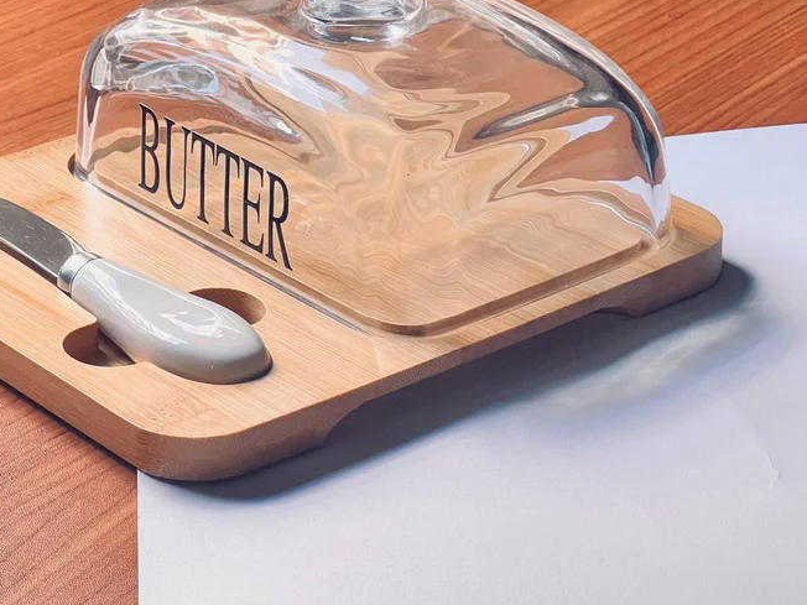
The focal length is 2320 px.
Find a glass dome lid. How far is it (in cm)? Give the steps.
Pixel: (373, 134)
Edge pixels: (86, 74), (665, 193)
Span in the image = sqrt((665 - 86)**2 + (193 - 74)**2) = 591 px
Real span ~ 16.2 cm
Distance from the camera = focal length * real span / span in the image = 2320 * 16.2 / 591 = 63.6 cm
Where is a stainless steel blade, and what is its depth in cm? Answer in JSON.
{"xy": [20, 231], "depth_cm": 65.1}
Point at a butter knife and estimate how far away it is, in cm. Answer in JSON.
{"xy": [129, 301], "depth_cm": 60.7}
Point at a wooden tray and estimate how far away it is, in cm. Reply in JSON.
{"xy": [144, 392], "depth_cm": 58.3}
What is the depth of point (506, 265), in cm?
62.6
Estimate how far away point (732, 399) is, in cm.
60.7
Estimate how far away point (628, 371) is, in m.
0.617
